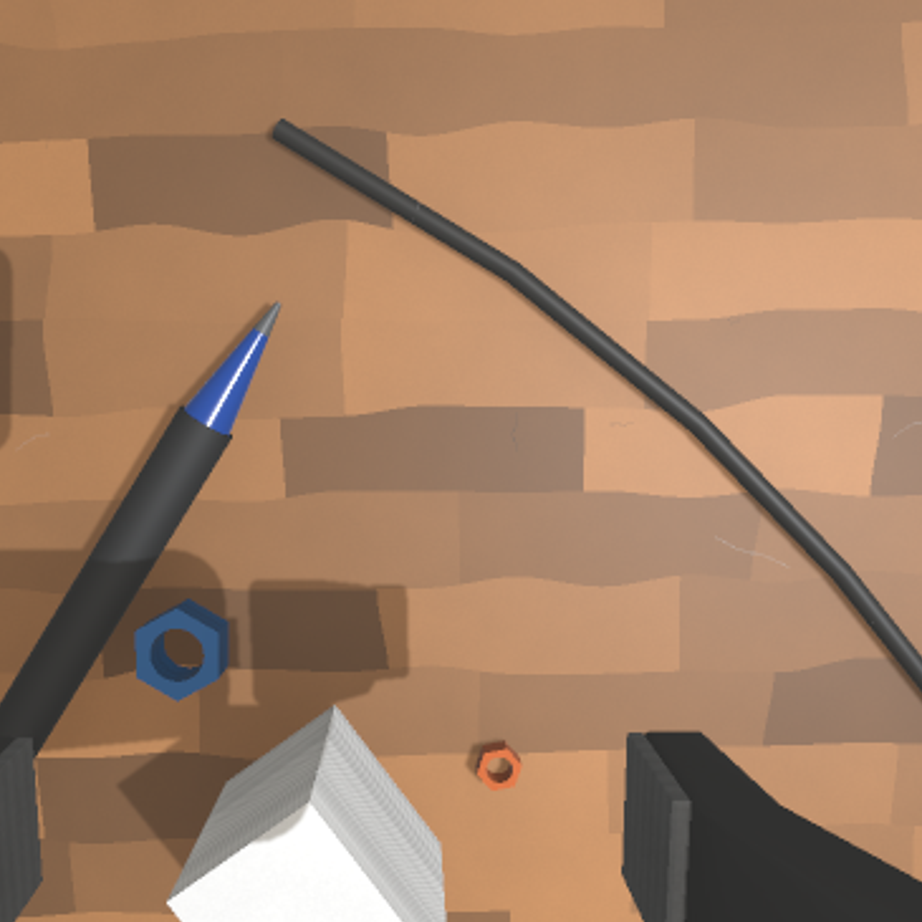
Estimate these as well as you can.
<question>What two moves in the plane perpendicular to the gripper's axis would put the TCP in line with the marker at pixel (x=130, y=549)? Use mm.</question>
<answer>Left by 51 mm and up by 20 mm</answer>
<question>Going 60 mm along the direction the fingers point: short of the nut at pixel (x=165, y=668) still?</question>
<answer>Yes</answer>
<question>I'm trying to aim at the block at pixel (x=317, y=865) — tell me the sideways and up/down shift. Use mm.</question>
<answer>Left by 6 mm and down by 31 mm</answer>
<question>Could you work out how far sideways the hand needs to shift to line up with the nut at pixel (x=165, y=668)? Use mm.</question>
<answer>Left by 46 mm</answer>
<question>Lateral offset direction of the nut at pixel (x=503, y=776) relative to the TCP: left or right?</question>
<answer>Right</answer>
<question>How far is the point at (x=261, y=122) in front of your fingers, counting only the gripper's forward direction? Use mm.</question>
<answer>Around 90 mm</answer>
